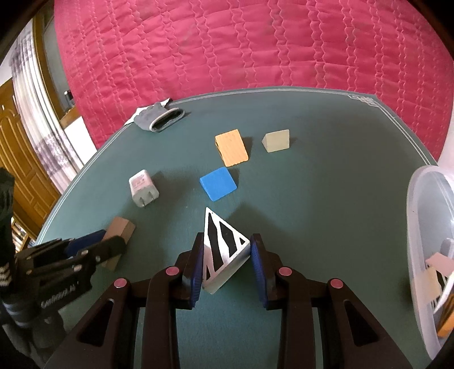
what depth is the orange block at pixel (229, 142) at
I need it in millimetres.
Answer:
206 mm
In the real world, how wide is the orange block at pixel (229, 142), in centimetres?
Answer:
3.1 cm
